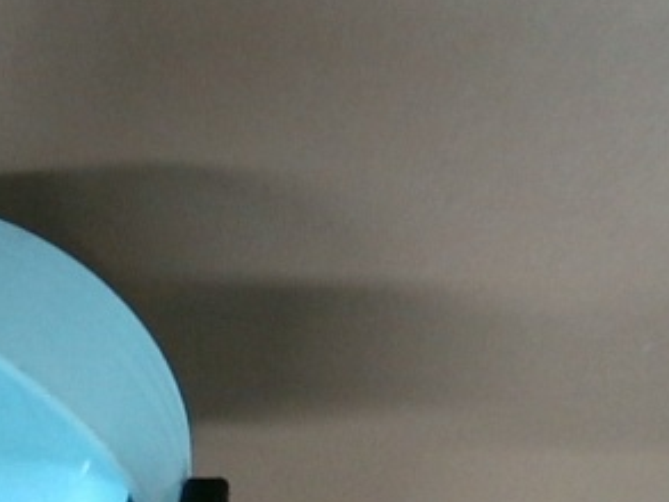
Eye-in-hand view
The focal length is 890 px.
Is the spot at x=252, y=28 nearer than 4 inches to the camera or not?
No.

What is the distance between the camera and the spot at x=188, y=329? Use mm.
191 millimetres.

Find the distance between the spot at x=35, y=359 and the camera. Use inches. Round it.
5 inches.

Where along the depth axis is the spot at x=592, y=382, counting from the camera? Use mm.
200 millimetres.

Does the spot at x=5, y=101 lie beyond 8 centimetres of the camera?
Yes.

